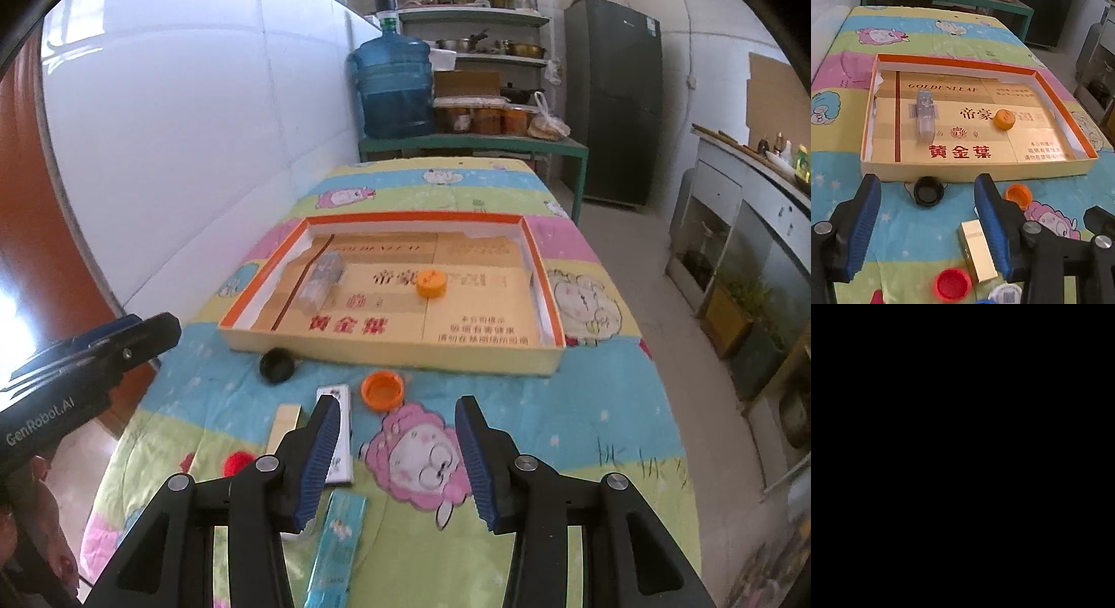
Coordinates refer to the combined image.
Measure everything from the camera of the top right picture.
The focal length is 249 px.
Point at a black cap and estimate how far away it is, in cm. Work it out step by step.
Pixel: (928, 190)
Opposite edges: (913, 191), (943, 191)
Span in the image = 943 - 913 = 30 px
Actual span: about 3.0 cm
Depth = focal length * actual span / span in the image = 249 * 3.0 / 30 = 24.9 cm
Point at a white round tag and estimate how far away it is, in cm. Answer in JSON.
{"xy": [1006, 297], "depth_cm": 15.8}
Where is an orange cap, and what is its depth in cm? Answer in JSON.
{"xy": [1004, 119], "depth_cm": 33.4}
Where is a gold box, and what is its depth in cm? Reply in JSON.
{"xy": [977, 249], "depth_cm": 18.9}
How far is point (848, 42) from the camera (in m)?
0.50
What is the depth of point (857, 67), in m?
0.42
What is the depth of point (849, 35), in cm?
52.9
